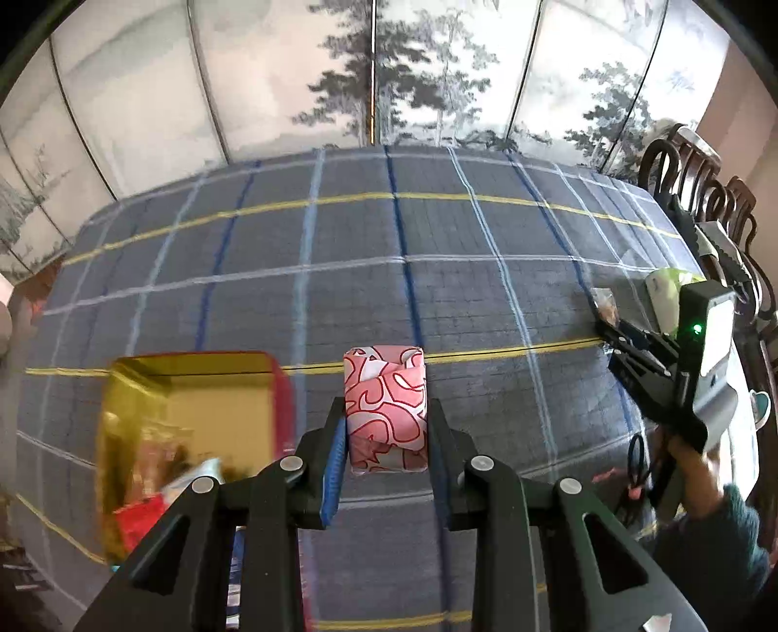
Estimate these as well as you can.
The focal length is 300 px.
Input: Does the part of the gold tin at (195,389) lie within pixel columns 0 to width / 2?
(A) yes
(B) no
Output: (A) yes
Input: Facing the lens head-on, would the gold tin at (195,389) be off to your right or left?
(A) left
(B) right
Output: (B) right
